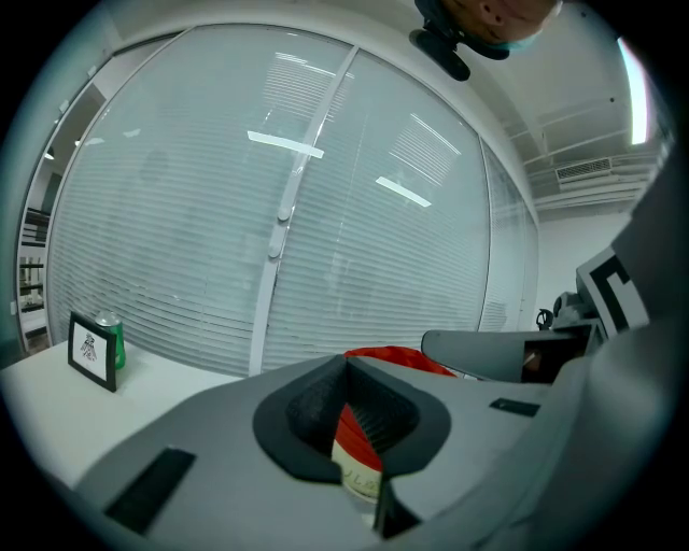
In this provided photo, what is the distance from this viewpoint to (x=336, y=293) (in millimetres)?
445

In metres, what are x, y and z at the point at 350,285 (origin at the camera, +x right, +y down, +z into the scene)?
(0.019, 0.034, 0.459)

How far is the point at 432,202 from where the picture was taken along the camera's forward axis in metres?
0.57

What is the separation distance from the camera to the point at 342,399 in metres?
0.09

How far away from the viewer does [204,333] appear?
0.33 meters

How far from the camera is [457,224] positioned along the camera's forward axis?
0.63 meters

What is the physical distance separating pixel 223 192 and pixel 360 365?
47.6 cm

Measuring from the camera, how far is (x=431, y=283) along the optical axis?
57.5cm

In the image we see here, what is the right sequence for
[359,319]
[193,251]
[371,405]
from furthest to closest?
[359,319] → [193,251] → [371,405]

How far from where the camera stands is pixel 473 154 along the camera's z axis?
720mm

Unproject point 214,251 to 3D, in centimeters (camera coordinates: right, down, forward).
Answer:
(-31.4, -5.5, 33.4)

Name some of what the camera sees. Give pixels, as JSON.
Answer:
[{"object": "container", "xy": [387, 354]}]

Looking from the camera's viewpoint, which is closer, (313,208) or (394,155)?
(313,208)

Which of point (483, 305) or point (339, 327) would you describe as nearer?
point (339, 327)

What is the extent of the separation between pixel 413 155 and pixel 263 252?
25.98 inches

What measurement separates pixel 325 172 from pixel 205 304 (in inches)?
18.81

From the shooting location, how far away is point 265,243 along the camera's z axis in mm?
378

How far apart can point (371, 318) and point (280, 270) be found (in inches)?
11.87
